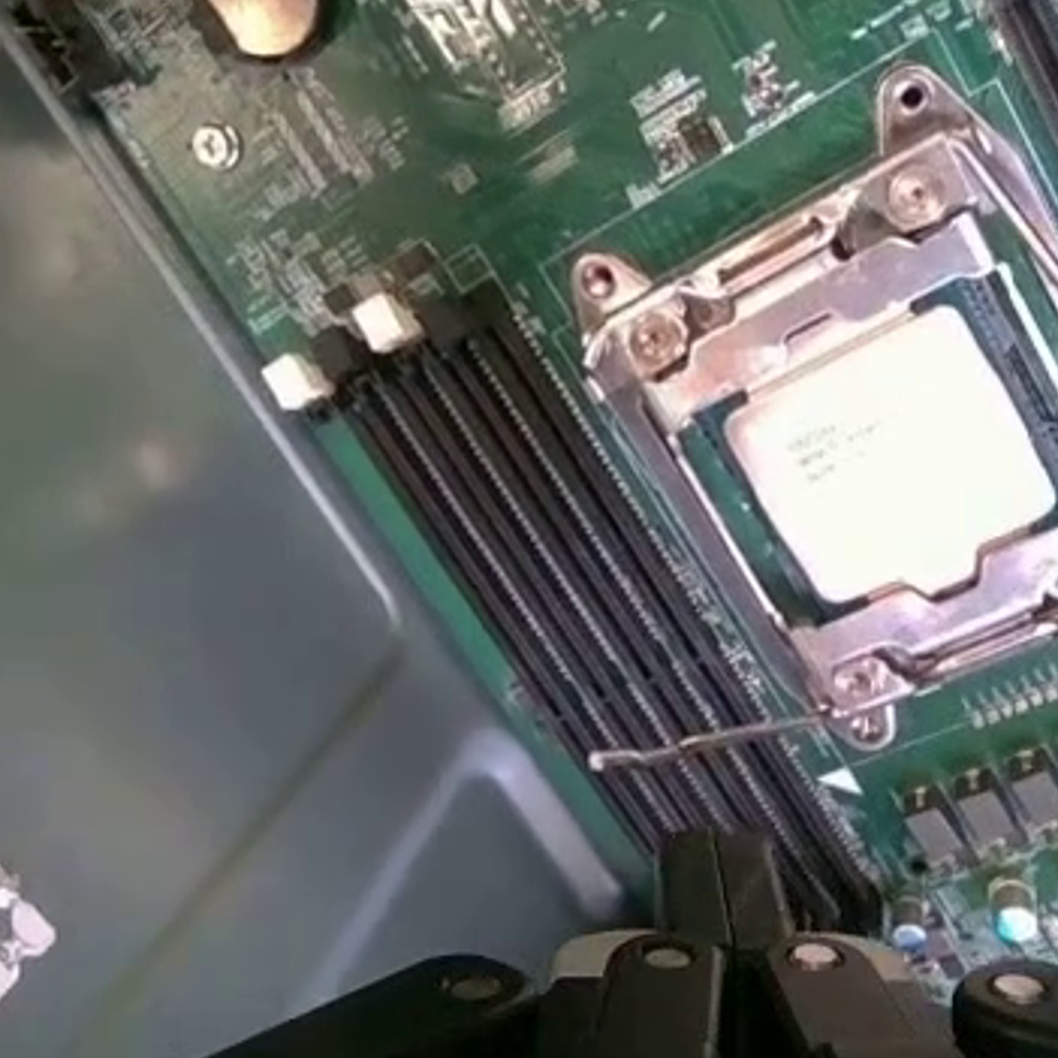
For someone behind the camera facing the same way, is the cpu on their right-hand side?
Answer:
Yes
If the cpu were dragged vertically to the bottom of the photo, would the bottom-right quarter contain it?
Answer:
Yes
